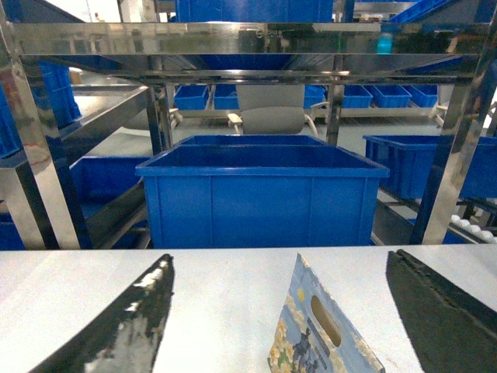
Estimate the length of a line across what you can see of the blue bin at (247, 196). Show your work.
True size ≈ 43.9 cm
Edges: (146, 196), (376, 196)
Size in pixels = 376 - 146 = 230 px
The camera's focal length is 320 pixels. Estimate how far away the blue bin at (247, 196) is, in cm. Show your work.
Depth = focal length × true size / size in pixels = 320 × 43.9 / 230 = 61.1 cm
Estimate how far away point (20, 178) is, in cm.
50.1
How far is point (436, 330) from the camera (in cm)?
8.1
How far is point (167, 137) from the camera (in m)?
1.186
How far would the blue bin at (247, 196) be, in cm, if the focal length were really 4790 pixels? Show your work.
Depth = focal length × true size / size in pixels = 4790 × 43.9 / 230 = 914.3 cm
